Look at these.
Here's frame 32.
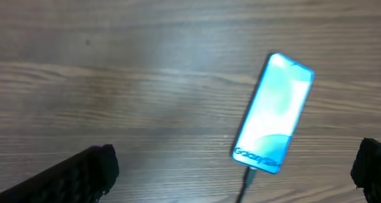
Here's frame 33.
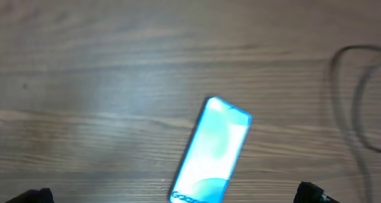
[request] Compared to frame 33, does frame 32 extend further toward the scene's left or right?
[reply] Left.
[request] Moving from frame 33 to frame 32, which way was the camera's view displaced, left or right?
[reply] Left.
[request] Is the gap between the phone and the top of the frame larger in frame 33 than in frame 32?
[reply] Yes.
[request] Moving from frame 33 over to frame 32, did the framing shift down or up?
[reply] Down.
